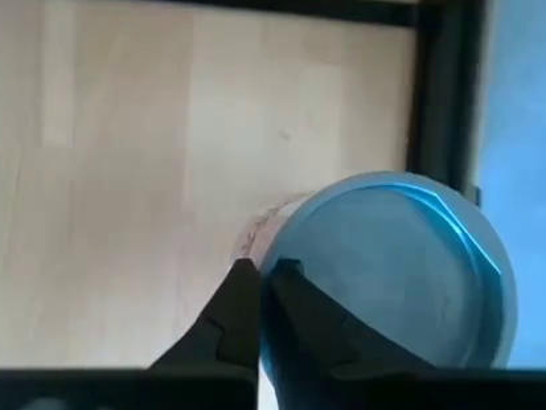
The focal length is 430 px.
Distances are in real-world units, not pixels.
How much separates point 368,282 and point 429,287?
1.8 centimetres

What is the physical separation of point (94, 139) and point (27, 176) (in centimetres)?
3.1

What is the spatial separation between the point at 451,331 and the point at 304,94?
4.29 inches

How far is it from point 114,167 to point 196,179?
34mm

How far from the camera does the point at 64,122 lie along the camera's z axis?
0.16 m

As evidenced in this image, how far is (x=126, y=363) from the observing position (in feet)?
0.57

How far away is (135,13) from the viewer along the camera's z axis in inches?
6.51

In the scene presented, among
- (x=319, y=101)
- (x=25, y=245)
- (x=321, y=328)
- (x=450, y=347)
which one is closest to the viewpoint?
(x=321, y=328)

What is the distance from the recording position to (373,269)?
0.12 meters

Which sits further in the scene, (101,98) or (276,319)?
(101,98)

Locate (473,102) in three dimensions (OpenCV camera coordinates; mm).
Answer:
(82, -42, 190)

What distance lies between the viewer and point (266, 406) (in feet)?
0.62

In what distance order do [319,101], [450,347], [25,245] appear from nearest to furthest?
[450,347] → [25,245] → [319,101]

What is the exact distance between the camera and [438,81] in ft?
0.62

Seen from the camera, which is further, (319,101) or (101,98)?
(319,101)

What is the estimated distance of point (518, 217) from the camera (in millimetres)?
215

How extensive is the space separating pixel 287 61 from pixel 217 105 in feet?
0.12

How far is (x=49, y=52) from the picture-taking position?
157 mm

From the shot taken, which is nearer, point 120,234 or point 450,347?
point 450,347

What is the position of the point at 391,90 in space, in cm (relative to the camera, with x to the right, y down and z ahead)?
(5.1, -5.0, 19.6)

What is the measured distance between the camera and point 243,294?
8.3cm

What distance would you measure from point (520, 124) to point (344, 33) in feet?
0.30

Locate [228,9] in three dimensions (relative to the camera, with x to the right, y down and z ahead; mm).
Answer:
(-19, -81, 175)
